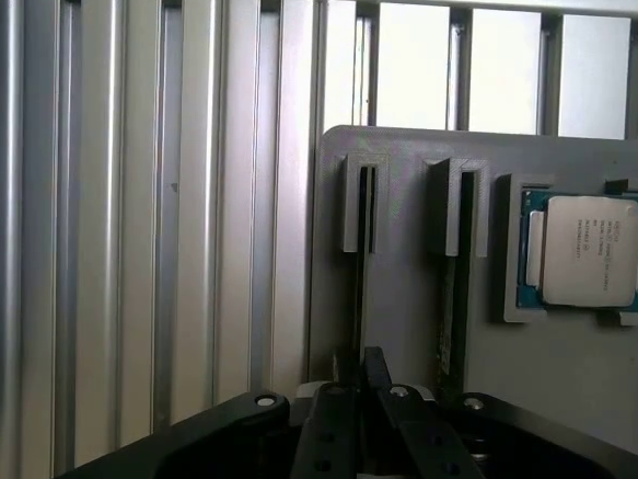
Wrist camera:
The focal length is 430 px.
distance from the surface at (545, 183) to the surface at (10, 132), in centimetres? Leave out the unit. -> 21.3
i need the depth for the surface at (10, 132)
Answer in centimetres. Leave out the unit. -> 17.2
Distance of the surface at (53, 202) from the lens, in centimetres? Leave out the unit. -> 17.5
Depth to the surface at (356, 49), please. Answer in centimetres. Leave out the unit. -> 18.1
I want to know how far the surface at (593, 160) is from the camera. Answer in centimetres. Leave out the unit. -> 17.7
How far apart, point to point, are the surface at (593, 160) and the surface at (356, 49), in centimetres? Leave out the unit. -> 10.9
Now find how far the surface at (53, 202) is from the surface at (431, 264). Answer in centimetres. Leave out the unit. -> 15.7
